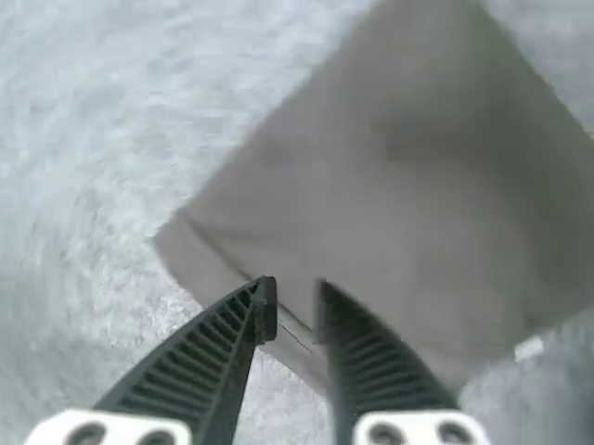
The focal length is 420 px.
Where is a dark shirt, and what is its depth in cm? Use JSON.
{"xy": [418, 185], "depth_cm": 20.3}
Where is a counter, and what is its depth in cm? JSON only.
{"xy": [94, 139], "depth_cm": 21.3}
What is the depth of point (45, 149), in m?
0.22
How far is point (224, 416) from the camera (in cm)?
8.8
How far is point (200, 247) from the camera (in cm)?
21.7
